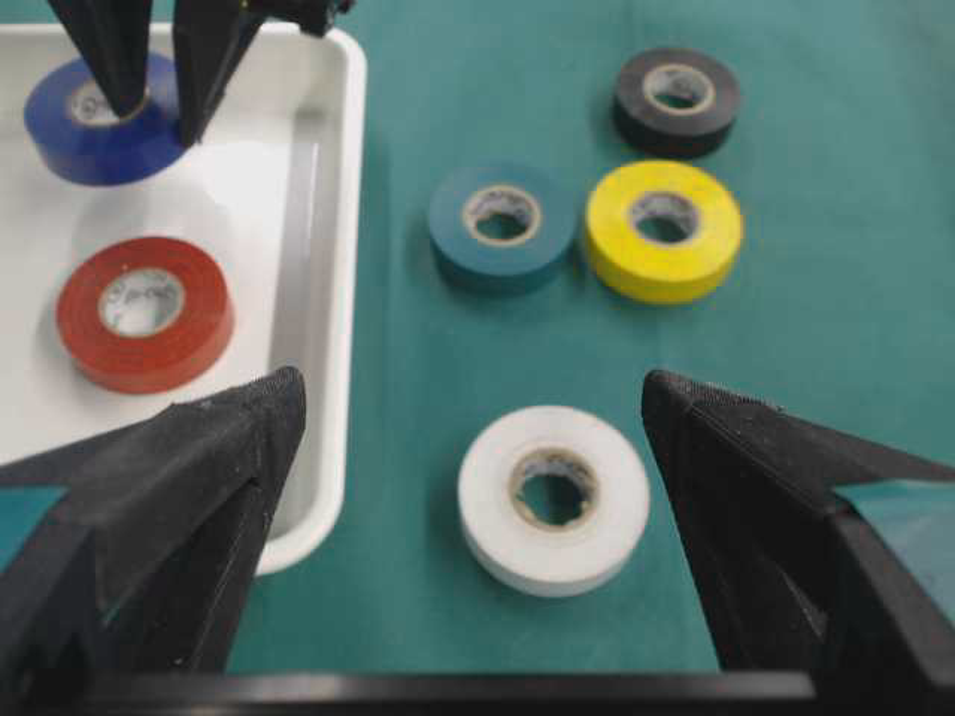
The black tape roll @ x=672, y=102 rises 21 millimeters from the work surface.
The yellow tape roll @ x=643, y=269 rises 21 millimeters from the work surface.
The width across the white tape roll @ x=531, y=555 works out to 76 millimeters.
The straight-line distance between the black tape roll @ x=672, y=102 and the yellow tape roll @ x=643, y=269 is 131 millimeters.
